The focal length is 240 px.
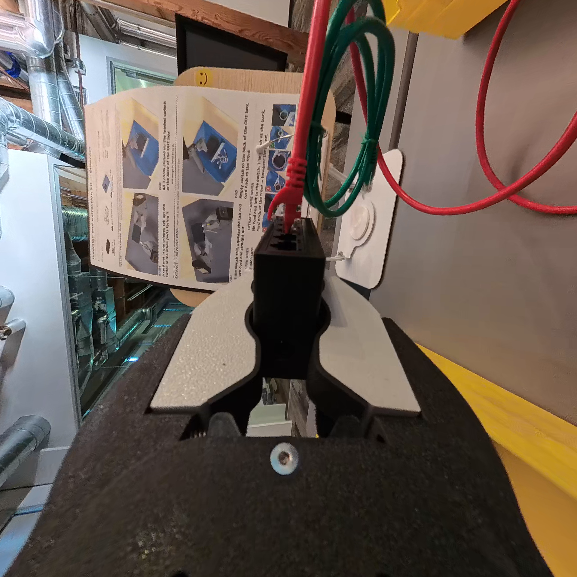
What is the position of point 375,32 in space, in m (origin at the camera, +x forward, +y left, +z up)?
(0.101, -0.036, 0.107)

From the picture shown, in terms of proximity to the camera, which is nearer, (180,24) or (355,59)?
(355,59)

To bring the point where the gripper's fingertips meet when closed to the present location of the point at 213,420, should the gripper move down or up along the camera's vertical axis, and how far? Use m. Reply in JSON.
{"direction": "down", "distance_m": 0.041}

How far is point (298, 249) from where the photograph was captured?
0.085 metres

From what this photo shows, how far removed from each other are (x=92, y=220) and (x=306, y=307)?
21.77 inches

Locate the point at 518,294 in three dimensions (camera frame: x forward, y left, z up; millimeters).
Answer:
(221, -209, -6)

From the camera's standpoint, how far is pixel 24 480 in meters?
2.457

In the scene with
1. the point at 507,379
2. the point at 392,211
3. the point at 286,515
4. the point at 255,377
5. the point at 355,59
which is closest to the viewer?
the point at 286,515

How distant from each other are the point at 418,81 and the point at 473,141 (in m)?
0.156

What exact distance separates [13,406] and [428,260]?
12.398ft

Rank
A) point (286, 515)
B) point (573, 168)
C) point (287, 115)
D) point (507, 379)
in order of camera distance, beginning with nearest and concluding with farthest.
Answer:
point (286, 515), point (573, 168), point (507, 379), point (287, 115)

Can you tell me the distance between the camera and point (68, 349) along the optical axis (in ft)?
7.938

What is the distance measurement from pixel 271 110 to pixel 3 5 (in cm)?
381.1

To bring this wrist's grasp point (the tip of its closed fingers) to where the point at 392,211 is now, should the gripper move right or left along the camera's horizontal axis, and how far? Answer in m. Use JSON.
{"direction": "right", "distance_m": 0.165}

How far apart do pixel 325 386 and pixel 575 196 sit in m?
0.262

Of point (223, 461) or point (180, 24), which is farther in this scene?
point (180, 24)

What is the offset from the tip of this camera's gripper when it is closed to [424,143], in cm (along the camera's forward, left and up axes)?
(18.8, -18.8, 19.0)

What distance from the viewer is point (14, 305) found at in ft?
7.288

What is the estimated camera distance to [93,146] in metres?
0.430

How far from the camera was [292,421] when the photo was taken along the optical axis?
3.134m

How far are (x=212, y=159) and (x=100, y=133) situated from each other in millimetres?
233

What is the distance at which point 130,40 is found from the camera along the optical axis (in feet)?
11.212

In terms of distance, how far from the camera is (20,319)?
2226mm

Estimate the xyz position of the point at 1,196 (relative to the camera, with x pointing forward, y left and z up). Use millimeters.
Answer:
(2031, 2409, 768)

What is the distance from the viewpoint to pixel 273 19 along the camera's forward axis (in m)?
3.674

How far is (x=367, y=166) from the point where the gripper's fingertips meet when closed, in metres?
0.094

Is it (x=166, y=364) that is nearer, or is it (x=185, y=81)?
(x=166, y=364)
